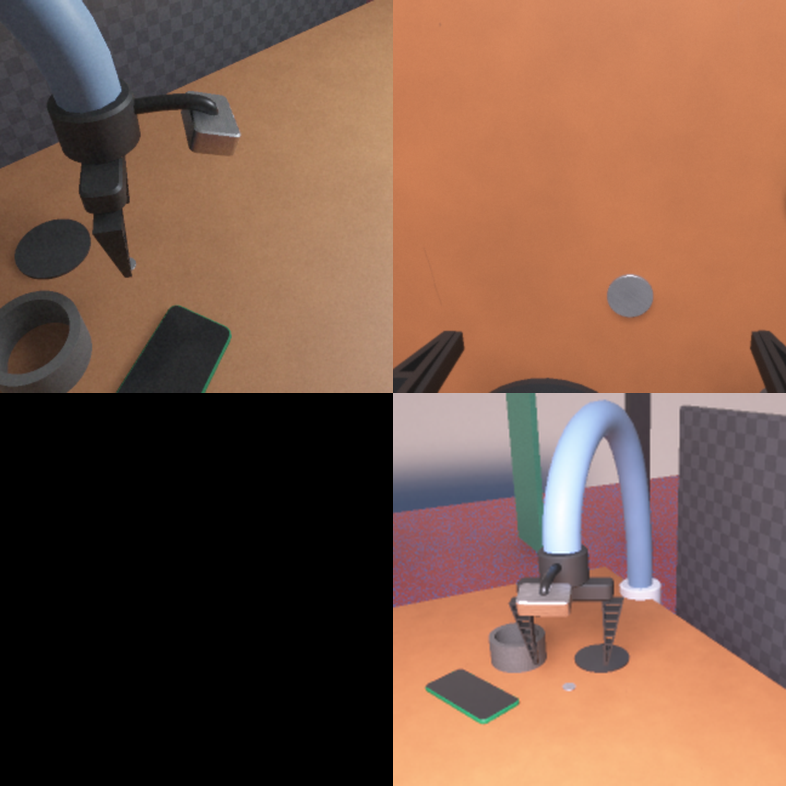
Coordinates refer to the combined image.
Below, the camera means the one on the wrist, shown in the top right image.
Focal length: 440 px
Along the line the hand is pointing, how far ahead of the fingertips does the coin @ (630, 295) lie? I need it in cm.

4.5cm

